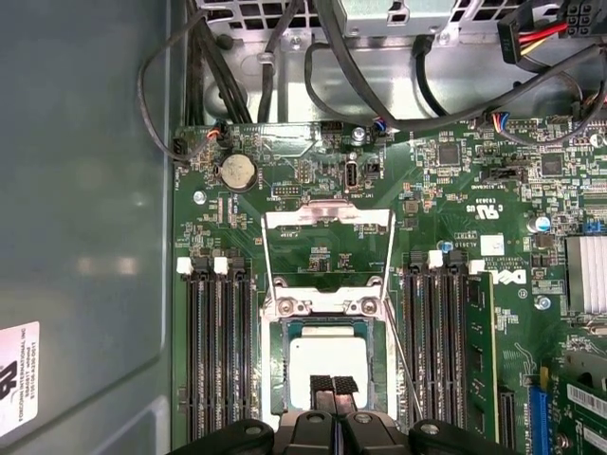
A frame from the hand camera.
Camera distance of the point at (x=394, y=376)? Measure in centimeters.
20.9
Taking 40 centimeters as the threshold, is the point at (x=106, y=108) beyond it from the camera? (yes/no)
no
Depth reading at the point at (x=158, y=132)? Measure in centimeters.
21.2
